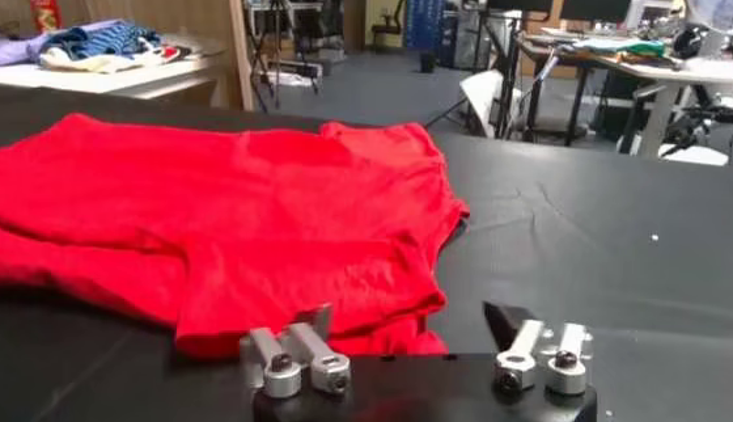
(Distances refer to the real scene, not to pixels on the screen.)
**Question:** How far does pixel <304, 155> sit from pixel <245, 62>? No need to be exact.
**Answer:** 760 mm

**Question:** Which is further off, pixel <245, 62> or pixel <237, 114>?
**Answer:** Pixel <245, 62>

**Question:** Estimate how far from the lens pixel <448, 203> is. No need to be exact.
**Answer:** 386 mm

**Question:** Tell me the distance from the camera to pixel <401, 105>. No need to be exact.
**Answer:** 4016 mm

